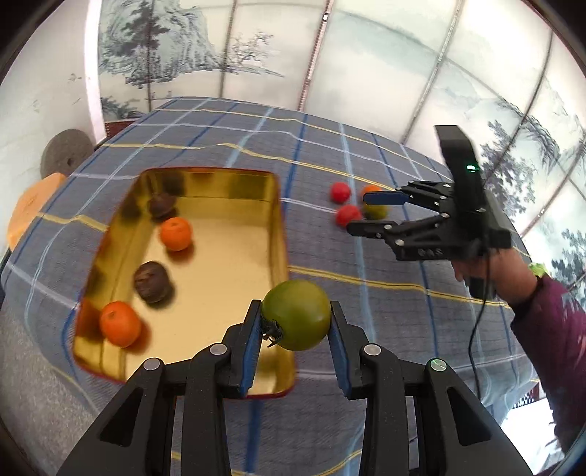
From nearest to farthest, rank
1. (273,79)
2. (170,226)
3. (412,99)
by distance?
(170,226), (412,99), (273,79)

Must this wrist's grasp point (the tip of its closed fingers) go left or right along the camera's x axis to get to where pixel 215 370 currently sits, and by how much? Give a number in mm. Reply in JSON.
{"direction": "left", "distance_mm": 26}

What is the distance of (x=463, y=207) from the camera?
0.476ft

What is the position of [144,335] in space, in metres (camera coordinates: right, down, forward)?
(-0.137, 0.082, 0.161)

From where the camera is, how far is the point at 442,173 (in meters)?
0.569

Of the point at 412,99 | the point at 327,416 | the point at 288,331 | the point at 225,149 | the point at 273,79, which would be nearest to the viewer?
the point at 288,331

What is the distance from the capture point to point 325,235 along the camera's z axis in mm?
283

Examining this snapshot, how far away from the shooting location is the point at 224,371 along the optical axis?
66 millimetres

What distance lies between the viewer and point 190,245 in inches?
9.12

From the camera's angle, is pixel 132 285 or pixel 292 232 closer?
pixel 132 285

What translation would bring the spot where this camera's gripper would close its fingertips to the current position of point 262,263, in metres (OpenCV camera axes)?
(-0.034, -0.018, 0.108)

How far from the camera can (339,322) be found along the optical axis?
9.6 centimetres

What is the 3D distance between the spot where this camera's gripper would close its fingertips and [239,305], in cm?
9.1

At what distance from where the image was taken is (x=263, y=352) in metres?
0.181

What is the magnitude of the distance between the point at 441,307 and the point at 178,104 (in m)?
0.777

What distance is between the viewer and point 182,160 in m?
0.325

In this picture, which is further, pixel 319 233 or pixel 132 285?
pixel 319 233

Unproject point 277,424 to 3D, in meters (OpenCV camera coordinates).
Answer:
(-0.013, 0.146, 0.142)

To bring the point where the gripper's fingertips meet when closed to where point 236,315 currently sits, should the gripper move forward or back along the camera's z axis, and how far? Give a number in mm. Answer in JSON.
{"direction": "forward", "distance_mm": 66}

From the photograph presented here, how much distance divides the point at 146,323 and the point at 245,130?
0.418 metres

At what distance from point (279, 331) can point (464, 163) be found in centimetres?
17.3

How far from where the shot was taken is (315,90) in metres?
0.776

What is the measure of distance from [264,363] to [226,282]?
0.285ft

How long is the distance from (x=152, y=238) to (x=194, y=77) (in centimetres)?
117.6

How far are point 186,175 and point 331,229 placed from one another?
0.653 ft

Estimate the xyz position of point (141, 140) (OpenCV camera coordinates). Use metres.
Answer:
(-0.322, -0.226, 0.353)
